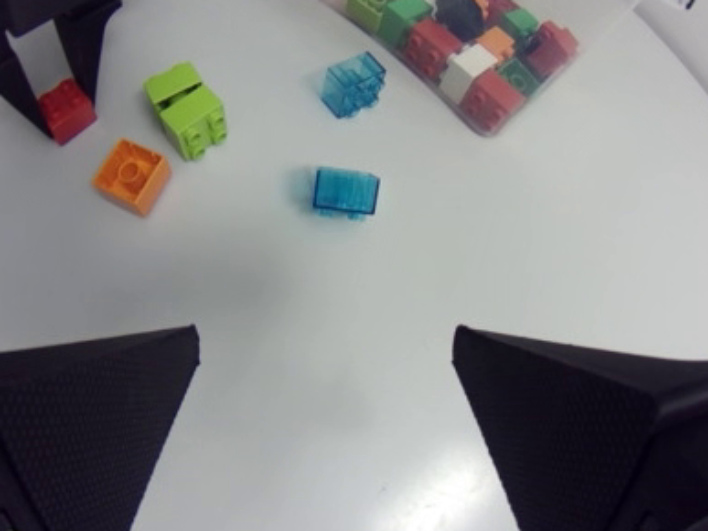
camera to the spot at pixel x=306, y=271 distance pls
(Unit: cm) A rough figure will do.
22 centimeters
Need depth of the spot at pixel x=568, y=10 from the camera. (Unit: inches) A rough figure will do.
6 inches
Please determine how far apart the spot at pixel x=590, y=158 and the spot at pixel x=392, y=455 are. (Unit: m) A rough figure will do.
0.26 meters
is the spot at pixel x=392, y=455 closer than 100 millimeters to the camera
No
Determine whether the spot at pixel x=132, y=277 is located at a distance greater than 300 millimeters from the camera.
No
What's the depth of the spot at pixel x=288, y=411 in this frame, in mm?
198 millimeters
